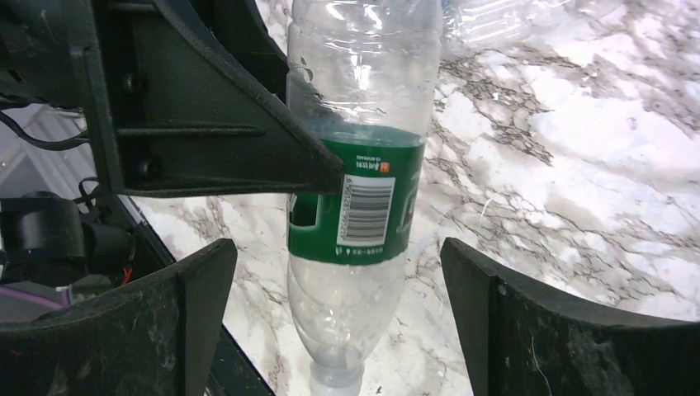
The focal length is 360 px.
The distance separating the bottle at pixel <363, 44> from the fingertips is 0.08 m.
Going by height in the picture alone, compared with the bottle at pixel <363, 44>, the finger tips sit lower.
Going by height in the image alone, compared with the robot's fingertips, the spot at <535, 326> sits lower.
